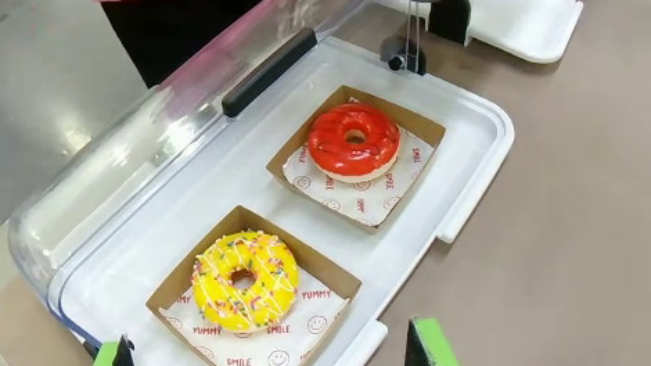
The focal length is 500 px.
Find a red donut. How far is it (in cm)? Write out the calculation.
Pixel: (353, 137)
Opposite edges: (308, 142), (399, 142)
Size in pixels = 399 − 308 = 91 px
True size ≈ 9.2 cm
Distance from the camera = focal length × true size ÷ size in pixels = 500 × 9.2 ÷ 91 = 50.5 cm
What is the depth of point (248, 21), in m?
0.384
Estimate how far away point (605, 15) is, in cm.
60.5
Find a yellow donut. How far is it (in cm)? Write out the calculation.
Pixel: (243, 311)
Opposite edges: (193, 282), (298, 282)
Size in pixels = 298 − 193 = 105 px
True size ≈ 9.2 cm
Distance from the camera = focal length × true size ÷ size in pixels = 500 × 9.2 ÷ 105 = 43.8 cm
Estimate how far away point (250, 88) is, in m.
0.330
